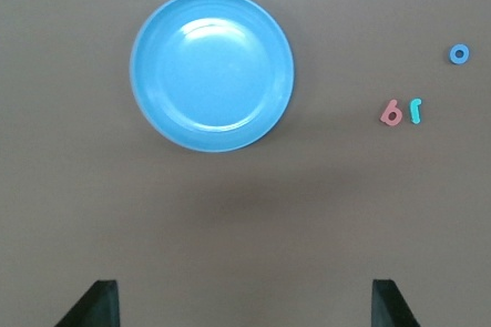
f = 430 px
Q: From what the wrist cam shows, up or down to be dead-on the blue plate at 212,72? Use a full sentence.
A: To point straight at the blue plate at 212,72, the robot's hand shifts in its camera picture up.
Q: How far left or right of the fingertips is the blue plate at 212,72? Use centimetres. Use a full sentence.
A: The side-to-side move that centers the gripper on the blue plate at 212,72 is 7 centimeters to the left.
Q: What's the depth to the blue plate at 212,72? Use centimetres. Use a full sentence.
A: The distance from the camera to the blue plate at 212,72 is 54 centimeters.
